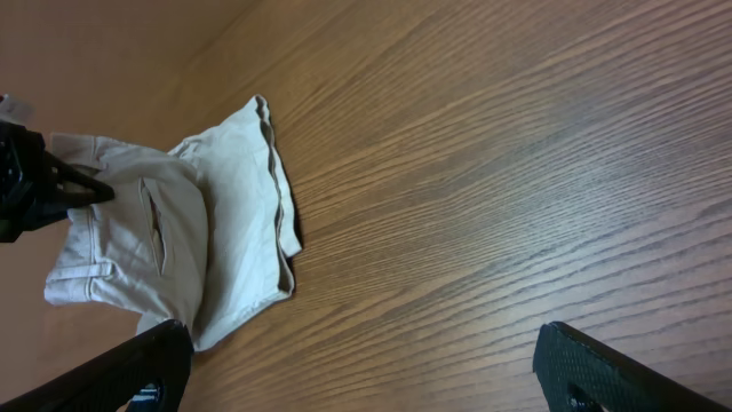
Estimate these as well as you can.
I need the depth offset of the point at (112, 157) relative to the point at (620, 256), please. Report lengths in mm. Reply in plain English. Depth-wise, the point at (112, 157) exceeds the point at (620, 256) by 156 mm.
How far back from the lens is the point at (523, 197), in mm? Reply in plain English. The z-distance from the camera to the point at (523, 197) is 311 mm.
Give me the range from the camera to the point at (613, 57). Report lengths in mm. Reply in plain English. From where the picture was taken, the point at (613, 57) is about 296 mm away.
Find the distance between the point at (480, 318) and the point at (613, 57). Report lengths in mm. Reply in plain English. Measured in 3D, the distance from the point at (480, 318) to the point at (613, 57) is 237 mm.
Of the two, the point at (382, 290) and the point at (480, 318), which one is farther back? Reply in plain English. Given the point at (382, 290) and the point at (480, 318), the farther one from the lens is the point at (382, 290).
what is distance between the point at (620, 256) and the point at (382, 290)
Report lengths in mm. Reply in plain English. The distance separating the point at (620, 256) and the point at (382, 290) is roughly 200 mm.
